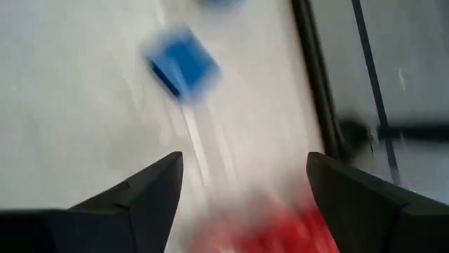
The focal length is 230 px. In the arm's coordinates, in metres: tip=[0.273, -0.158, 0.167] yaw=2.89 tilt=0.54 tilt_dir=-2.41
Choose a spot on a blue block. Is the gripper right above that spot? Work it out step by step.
Blue block: at (183, 63)
Going straight down, the gripper lands at: (187, 153)
Gap right in the image ~ -0.012 m
Gap up in the image ~ 0.096 m
Image right, in the arm's axes = (cos(yaw), sin(yaw)) = (cos(2.89), sin(2.89)) = (-0.969, 0.249)
Image up, in the arm's axes = (-sin(yaw), cos(yaw)) = (-0.249, -0.969)
Move = gap right * image right + gap up * image up = -0.012 * (-0.969, 0.249) + 0.096 * (-0.249, -0.969) = (-0.012, -0.096) m
New position = tip + move = (0.273, -0.158) + (-0.012, -0.096) = (0.261, -0.254) m
Length of the move = sqrt((-0.012)**2 + (-0.096)**2) = 0.097 m
Lined up (within 0.02 m)? 0.097 >= 0.02, so no
